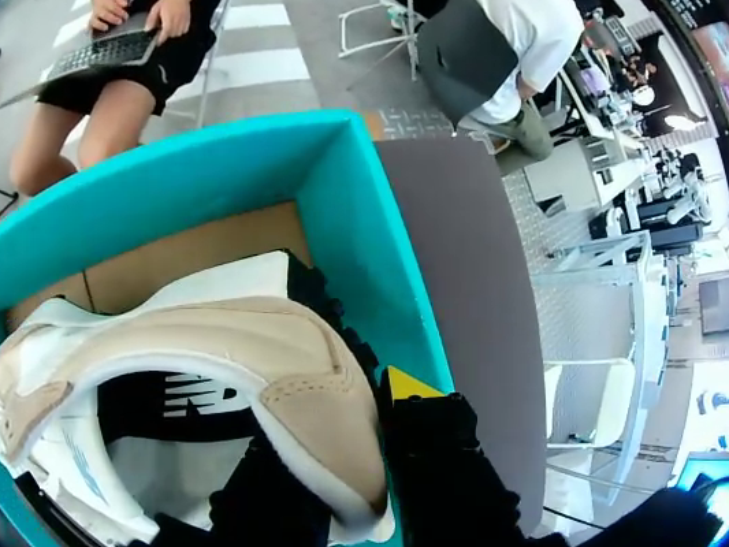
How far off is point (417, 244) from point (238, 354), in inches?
roughly 10.6in
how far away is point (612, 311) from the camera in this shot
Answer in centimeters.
I'd estimate 241.9cm.
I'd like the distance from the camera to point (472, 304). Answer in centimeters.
Its depth is about 34.4cm.
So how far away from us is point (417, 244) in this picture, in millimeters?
About 315mm from the camera.
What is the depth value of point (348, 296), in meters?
It's about 0.208m away.
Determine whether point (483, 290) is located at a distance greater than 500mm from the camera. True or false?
false
